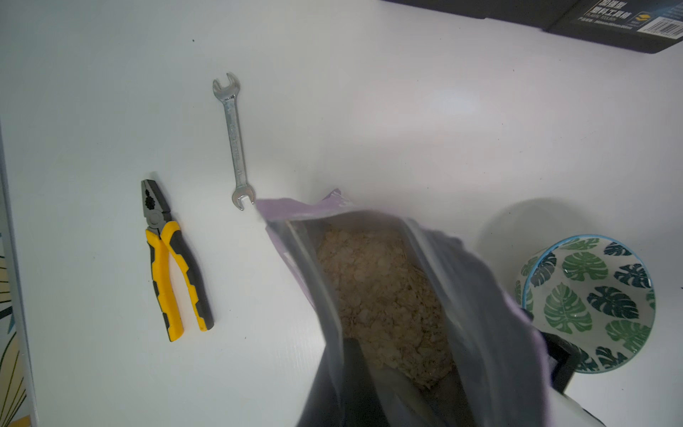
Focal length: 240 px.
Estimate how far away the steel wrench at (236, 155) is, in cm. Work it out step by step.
True span ≈ 12.3 cm
Opposite edges: (225, 86), (244, 196)
Apparent span = √((244 - 225)² + (196 - 86)²) = 112 px
Depth = focal length · true span / apparent span = 240 · 12.3 / 112 = 26.4 cm
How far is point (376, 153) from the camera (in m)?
0.283
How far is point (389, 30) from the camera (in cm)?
28.4
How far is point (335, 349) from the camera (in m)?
0.084
